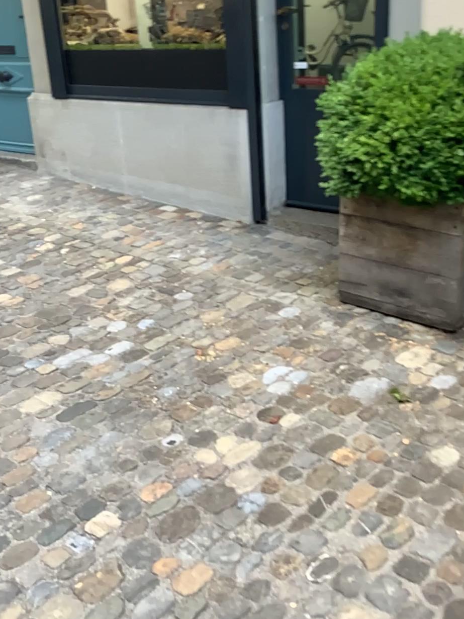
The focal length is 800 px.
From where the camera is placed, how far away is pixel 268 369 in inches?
120

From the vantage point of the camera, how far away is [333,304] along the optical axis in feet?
11.7

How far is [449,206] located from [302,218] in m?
1.64

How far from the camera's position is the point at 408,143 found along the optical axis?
2.96 m

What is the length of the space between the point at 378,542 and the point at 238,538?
380mm

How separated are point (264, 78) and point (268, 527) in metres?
2.91

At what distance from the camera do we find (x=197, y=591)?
2.02 meters

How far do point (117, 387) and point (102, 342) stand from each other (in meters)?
0.39

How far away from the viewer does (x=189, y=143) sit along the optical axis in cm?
481

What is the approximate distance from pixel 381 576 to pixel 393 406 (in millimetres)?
834

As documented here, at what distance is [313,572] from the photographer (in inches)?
81.2

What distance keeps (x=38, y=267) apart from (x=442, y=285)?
2056mm

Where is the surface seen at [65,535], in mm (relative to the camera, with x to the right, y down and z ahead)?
(-463, 626, 2227)

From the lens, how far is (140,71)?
16.3ft

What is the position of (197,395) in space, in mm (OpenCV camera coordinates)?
(-126, 312, 2897)

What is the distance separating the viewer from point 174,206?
4.96 m

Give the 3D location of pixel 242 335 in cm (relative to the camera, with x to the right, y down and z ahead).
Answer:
(4, 11, 333)

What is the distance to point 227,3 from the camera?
14.3ft
